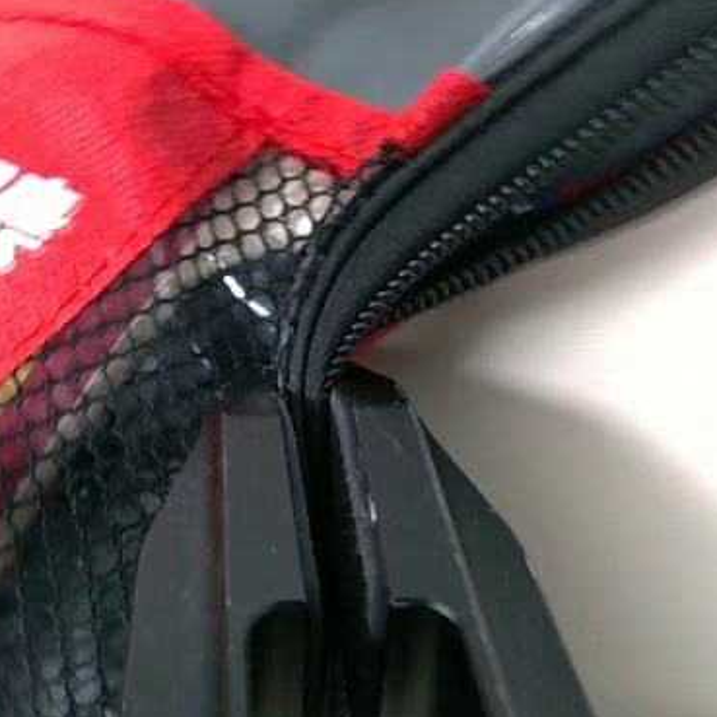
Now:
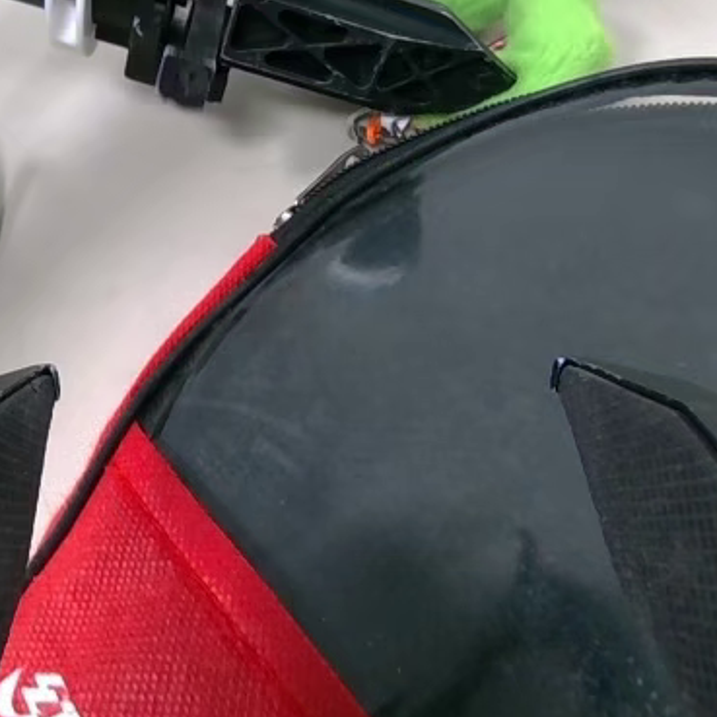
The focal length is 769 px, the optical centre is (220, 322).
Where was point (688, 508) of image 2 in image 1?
on the gripper
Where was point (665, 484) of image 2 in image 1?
on the gripper
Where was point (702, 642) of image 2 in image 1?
on the gripper
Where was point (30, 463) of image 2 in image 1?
on the gripper
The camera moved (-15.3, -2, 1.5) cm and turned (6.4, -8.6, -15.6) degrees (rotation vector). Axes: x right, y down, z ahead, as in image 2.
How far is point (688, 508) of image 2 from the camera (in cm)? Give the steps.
Same point in image 1: it moves with the camera, so can't triangulate
Depth ≈ 7.5 cm
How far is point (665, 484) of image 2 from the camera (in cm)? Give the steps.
Same point in image 1: it moves with the camera, so can't triangulate
Depth ≈ 7.9 cm
